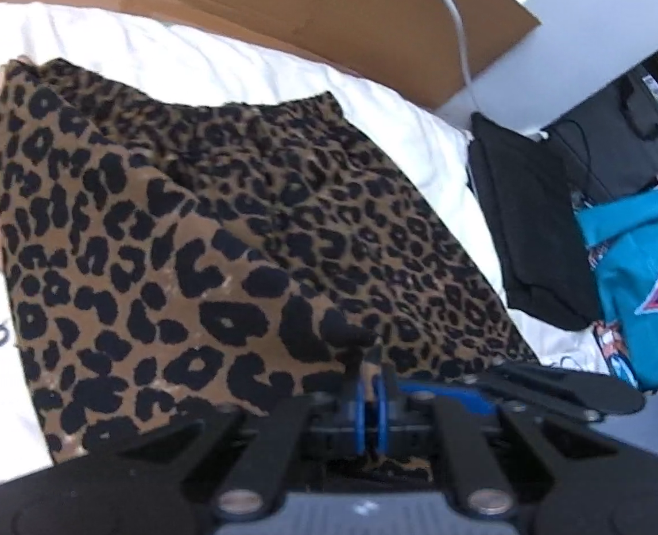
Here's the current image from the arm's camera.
Need depth of the surface at (x=657, y=347) from the camera. Use inches. It's roughly 21.1 inches from the lens.
Estimate the distance between the camera and the surface at (x=499, y=342). Use inches. 15.9 inches or so.
Camera-to-surface at (x=401, y=205) range, in inches? I'd say 16.0 inches.
In three-dimensional space, how far apart are the surface at (x=657, y=347) and the surface at (x=198, y=95), in inches? It's about 28.9 inches.
Could you tell me how far apart the surface at (x=401, y=205) and the surface at (x=499, y=342) really are, in inches? Roughly 6.7 inches in a straight line.
